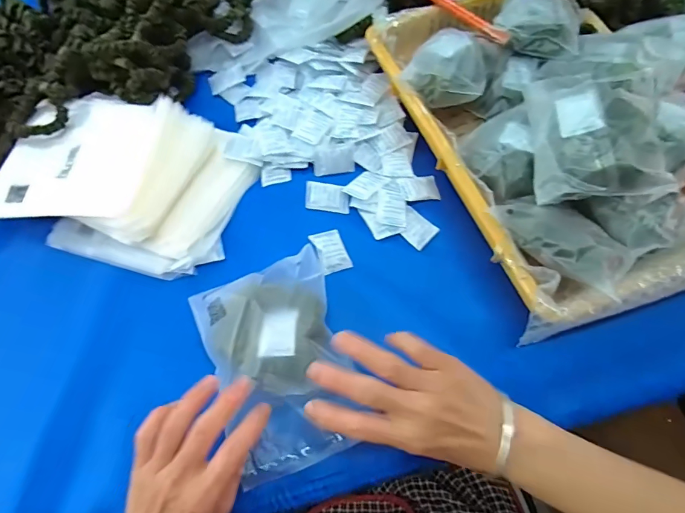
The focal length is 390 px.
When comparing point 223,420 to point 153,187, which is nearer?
point 223,420

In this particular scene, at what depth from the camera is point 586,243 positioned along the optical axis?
335 mm

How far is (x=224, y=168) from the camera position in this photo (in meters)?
0.433

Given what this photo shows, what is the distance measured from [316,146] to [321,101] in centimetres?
7.6

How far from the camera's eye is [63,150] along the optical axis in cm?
42.1

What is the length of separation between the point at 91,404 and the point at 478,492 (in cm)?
41.3

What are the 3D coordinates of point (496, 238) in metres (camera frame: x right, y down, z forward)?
(0.142, -0.017, 0.357)

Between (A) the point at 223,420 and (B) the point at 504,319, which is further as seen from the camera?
(B) the point at 504,319

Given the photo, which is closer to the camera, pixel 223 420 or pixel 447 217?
pixel 223 420

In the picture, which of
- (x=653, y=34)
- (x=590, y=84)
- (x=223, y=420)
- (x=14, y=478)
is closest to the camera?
(x=223, y=420)

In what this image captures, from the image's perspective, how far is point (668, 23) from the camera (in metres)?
0.403

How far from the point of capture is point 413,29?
1.570 ft

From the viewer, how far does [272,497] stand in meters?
0.311

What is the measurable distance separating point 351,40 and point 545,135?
0.282m

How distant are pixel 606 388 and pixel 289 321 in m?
0.289

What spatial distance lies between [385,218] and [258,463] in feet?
0.842

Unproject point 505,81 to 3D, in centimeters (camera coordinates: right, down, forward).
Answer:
(18.5, -19.9, 43.8)

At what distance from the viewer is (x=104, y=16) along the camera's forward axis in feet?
1.579

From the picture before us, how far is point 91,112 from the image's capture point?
45.2 centimetres

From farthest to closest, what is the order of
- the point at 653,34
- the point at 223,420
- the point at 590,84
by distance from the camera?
the point at 653,34
the point at 590,84
the point at 223,420

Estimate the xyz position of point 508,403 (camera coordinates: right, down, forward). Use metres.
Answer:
(0.120, 0.106, 0.279)

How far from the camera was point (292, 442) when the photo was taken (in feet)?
1.062

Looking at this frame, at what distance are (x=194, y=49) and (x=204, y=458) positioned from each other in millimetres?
501
